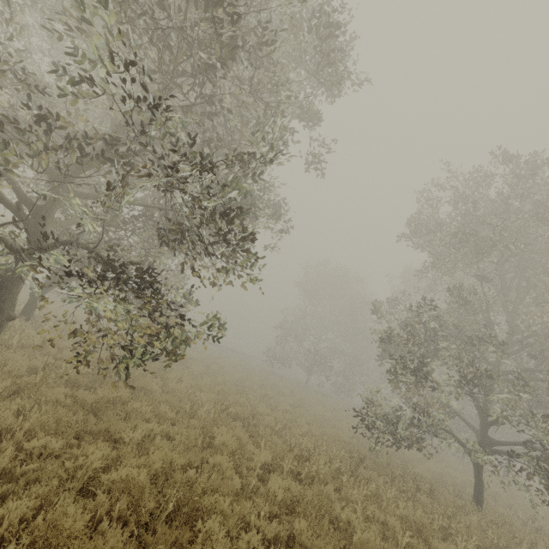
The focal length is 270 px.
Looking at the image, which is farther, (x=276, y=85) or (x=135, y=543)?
(x=276, y=85)

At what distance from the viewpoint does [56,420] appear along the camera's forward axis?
5.12 m

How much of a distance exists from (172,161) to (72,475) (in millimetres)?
5319

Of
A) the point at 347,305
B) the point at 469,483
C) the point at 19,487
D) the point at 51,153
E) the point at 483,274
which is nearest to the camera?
the point at 19,487

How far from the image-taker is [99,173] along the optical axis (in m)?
10.8

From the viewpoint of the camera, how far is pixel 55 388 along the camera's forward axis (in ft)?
21.7

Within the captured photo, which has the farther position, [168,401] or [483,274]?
[483,274]

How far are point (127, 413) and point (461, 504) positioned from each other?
1147 cm

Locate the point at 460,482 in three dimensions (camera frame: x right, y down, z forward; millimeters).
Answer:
(9625, 10781, 14227)

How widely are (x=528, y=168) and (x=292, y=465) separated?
12.8 metres

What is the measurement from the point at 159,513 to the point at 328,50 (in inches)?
470

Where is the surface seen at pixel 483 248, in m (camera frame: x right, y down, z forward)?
(8.19, -1.03, 10.77)

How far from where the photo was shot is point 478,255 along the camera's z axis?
35.9 ft

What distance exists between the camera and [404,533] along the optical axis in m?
5.68

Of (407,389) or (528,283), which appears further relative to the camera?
(528,283)

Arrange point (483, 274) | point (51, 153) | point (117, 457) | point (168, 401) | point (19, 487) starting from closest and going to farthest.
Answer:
point (19, 487)
point (117, 457)
point (51, 153)
point (168, 401)
point (483, 274)

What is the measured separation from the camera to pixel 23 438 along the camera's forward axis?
458 centimetres

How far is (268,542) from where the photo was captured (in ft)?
15.0

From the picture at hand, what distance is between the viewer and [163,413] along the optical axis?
759 cm

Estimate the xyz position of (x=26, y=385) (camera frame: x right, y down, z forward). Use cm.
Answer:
(-566, 253, 625)

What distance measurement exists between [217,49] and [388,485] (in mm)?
11373

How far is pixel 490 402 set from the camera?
11273 millimetres
